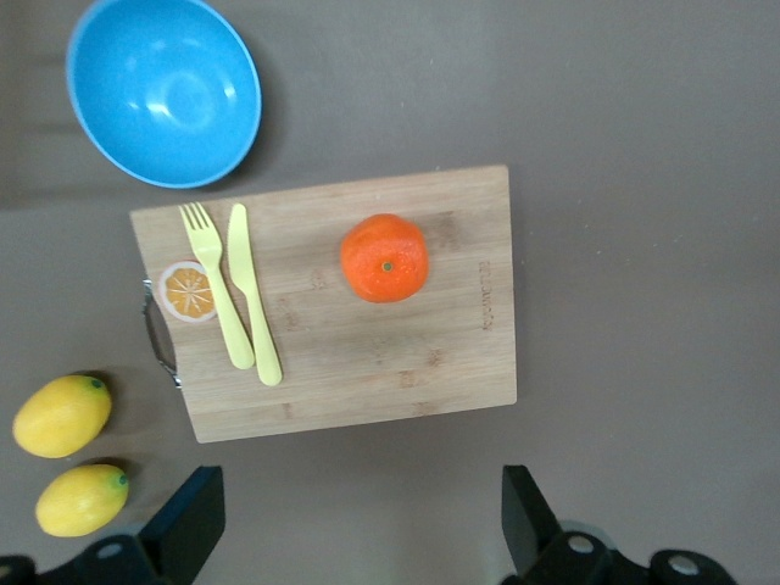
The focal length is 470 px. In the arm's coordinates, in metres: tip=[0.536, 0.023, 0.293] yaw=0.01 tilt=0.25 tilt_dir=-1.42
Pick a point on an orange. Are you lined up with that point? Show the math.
Orange: pixel (383, 250)
Where the gripper would land: (369, 283)
Gap right in the image ≈ 0.011 m
Gap up in the image ≈ 0.026 m
Image right, in the arm's axes = (cos(yaw), sin(yaw)) = (cos(0.01), sin(0.01)) = (1.000, 0.010)
Image up, in the arm's axes = (-sin(yaw), cos(yaw)) = (-0.010, 1.000)
Move = gap right × image right + gap up × image up = 0.011 × (1.000, 0.010) + 0.026 × (-0.010, 1.000) = (0.011, 0.026) m
Target = tip + move = (0.536, 0.023) + (0.011, 0.026) = (0.547, 0.049) m
Length of the move = √(0.011² + 0.026²) = 0.028 m
Lined up (within 0.02 m)? 0.028 ≥ 0.02, so no
